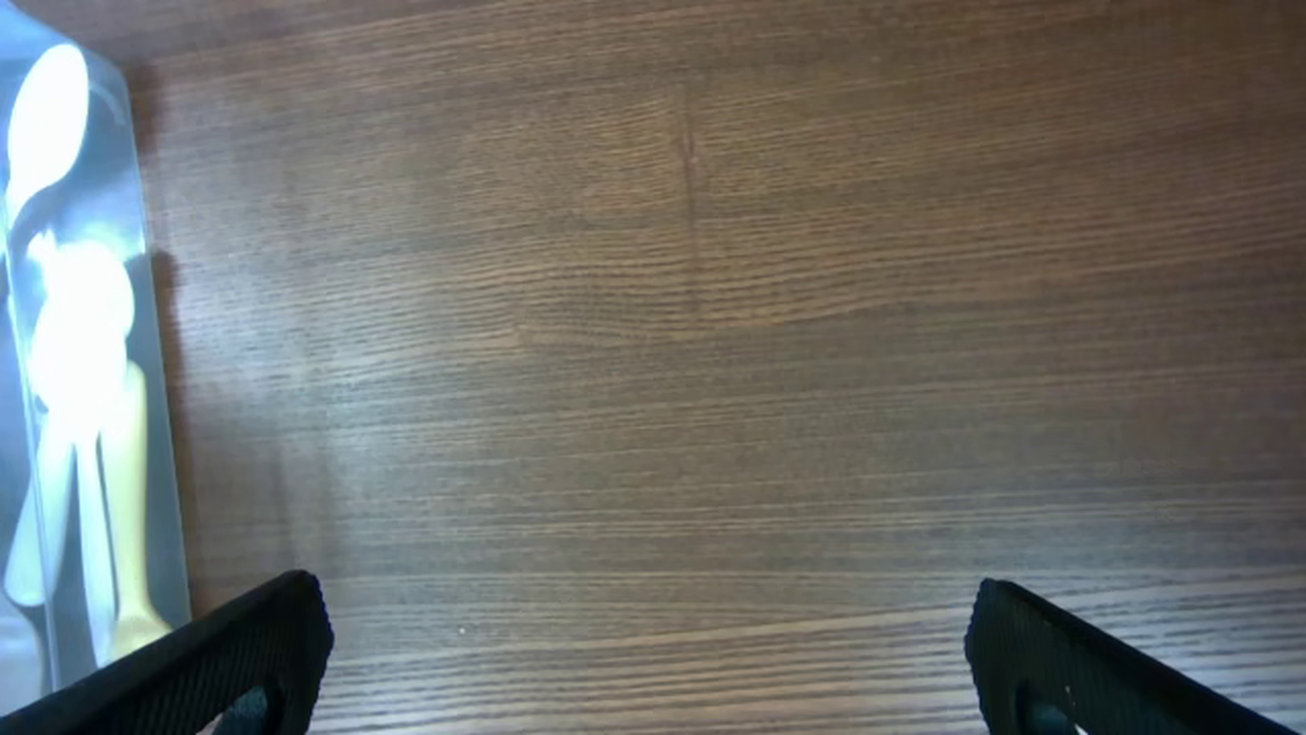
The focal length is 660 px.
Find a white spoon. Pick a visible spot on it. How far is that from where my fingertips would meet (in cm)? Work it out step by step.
Where the fingertips would meet: pixel (645, 608), depth ~ 9.5 cm
White spoon: pixel (52, 105), depth ~ 27.2 cm
Ahead = object depth - fingertip depth = 27.2 - 9.5 = 17.7 cm
Right of the fingertips ~ -24.6 cm
Down from the fingertips ~ -14.3 cm
Total distance = sqrt(ahead**2 + right**2 + down**2) = sqrt(17.7**2 + (-24.6)**2 + (-14.3)**2) = 33.5 cm
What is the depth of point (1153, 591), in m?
0.251
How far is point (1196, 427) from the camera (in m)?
0.250
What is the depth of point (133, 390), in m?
0.280
